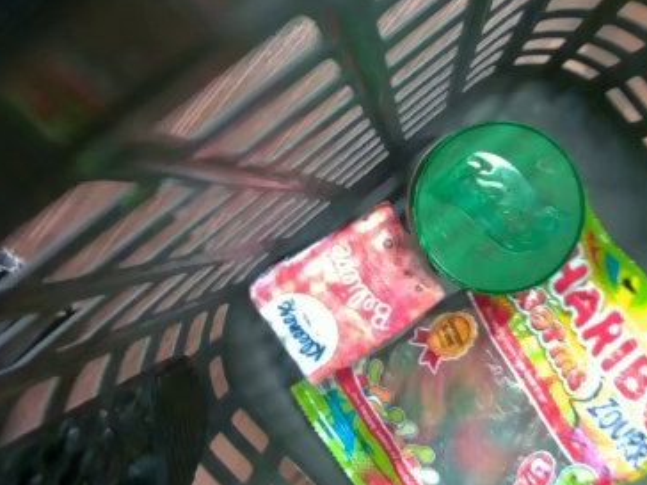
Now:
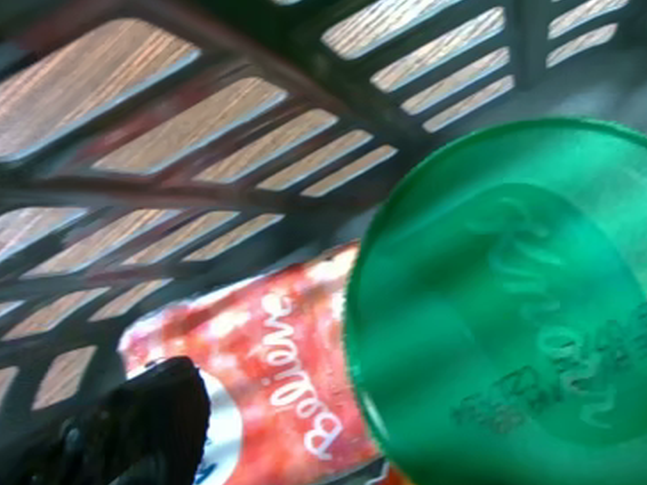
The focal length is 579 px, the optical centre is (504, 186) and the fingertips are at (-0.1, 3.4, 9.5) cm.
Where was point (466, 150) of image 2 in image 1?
[452, 141]
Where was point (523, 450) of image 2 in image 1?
[497, 261]
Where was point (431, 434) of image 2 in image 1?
[460, 263]
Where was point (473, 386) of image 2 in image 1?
[473, 238]
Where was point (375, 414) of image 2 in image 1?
[437, 259]
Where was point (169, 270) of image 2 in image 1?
[267, 246]
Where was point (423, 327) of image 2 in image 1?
[447, 219]
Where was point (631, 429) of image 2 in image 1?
[538, 242]
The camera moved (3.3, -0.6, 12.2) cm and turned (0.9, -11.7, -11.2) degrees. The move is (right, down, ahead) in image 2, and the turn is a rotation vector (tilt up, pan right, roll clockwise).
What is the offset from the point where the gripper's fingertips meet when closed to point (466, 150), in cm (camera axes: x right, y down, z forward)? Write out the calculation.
In image 1: (452, 141)
Lens distortion: small
Without the rotation = (452, 141) rotated by (-0.9, 11.7, 11.2) degrees = (579, 152)
Disparity in x = 579 - 466 = 113 px
Pixels from centre = 579 - 504 = 75 px
Depth = (focal length · move right - pixels from centre · move ahead) / disparity = (579 · 3.3 - 75 · 12.2) / 113 = (1910.7 - 915) / 113 = 995.7 / 113 = 8.8 cm
Right of the camera = (x - centre x) · depth / focal length = (466 - 504) · 8.8 / 579 = -0.6 cm
Down from the camera = (y - centre y) · depth / focal length = (150 - 186) · 8.8 / 579 = -0.5 cm
Offset = (right, down, depth) - fingertips = (-0.6, -0.5, 8.8) - (-0.1, 3.4, 9.5) = (-0.5, -3.9, -0.7) cm
If I closed now, would that point be between the fingertips? no
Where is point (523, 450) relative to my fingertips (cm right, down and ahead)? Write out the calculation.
In image 1: (497, 261)
Lens distortion: small
Without the rotation = (497, 261) rotated by (-0.9, 11.7, 11.2) degrees = (600, 280)
Disparity in y = 280 - 450 = -170 px
Pixels from centre = 280 - 186 = 94 px
Depth = (focal length · move down - pixels from centre · move ahead) / disparity = (579 · (-0.6) - 94 · 12.2) / (-170) = (-347.4 - 1146.8) / (-170) = -1494.2 / (-170) = 8.8 cm
Right of the camera = (x - centre x) · depth / focal length = (523 - 504) · 8.8 / 579 = 0.3 cm
Down from the camera = (y - centre y) · depth / focal length = (450 - 186) · 8.8 / 579 = 4.0 cm
Offset = (right, down, depth) - fingertips = (0.3, 4.0, 8.8) - (-0.1, 3.4, 9.5) = (0.4, 0.6, -0.7) cm
If I closed now, would that point be between the fingertips? yes
